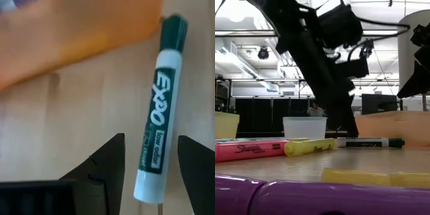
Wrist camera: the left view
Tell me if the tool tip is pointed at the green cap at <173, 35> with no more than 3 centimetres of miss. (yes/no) no
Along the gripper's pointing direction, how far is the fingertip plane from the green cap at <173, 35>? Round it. around 4 centimetres
